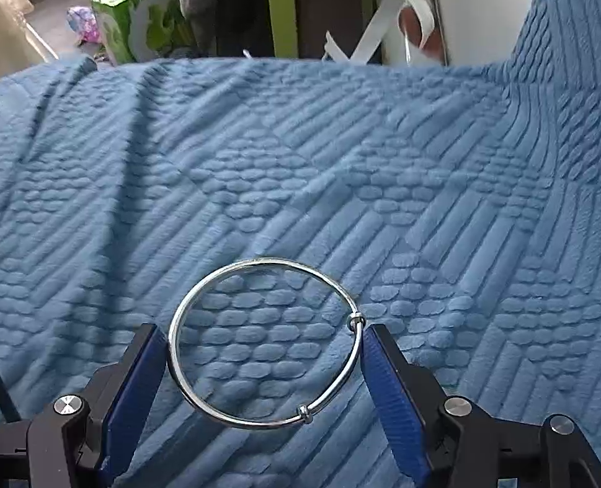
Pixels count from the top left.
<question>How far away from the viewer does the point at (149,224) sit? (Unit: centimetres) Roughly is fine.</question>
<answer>The camera is 19 centimetres from the point at (149,224).</answer>
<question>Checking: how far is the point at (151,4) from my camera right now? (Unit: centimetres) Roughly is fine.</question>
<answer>Depth: 56 centimetres.</answer>
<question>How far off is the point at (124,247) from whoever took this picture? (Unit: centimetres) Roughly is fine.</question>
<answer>The point at (124,247) sits about 18 centimetres away.</answer>
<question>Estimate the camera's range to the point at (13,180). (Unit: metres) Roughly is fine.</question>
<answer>The camera is 0.21 metres from the point at (13,180).</answer>
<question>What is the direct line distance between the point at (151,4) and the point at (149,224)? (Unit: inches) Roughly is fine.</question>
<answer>Straight line: 24 inches.</answer>
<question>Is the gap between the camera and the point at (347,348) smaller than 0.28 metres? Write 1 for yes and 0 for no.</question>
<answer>1</answer>
